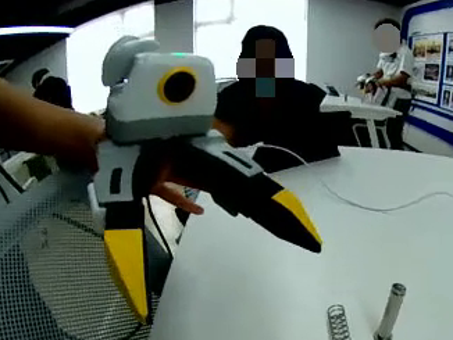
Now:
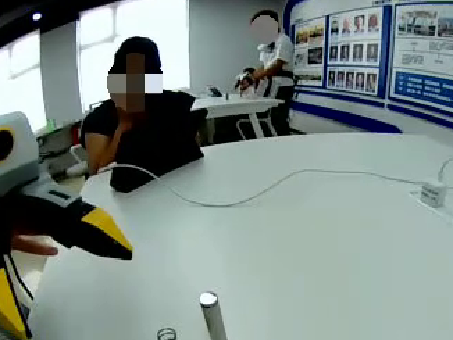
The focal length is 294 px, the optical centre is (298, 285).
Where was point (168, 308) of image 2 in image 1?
[328, 292]
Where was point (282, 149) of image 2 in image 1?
[419, 167]
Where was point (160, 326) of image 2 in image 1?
[331, 303]
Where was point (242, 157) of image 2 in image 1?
[382, 166]
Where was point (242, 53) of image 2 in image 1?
[360, 57]
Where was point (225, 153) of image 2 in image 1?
[364, 157]
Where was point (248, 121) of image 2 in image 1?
[364, 126]
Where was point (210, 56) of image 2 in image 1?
[329, 54]
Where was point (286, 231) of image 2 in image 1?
[429, 246]
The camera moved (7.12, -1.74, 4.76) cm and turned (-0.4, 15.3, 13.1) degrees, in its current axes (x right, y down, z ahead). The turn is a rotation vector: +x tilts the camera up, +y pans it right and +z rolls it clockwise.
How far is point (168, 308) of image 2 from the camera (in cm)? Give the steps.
Match in image 1: (328, 292)
Lens distortion: too large to triangulate
Depth ≈ 24.5 cm
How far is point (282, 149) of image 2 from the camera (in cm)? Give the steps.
Match in image 1: (419, 167)
Lens distortion: too large to triangulate
Depth ≈ 65.3 cm
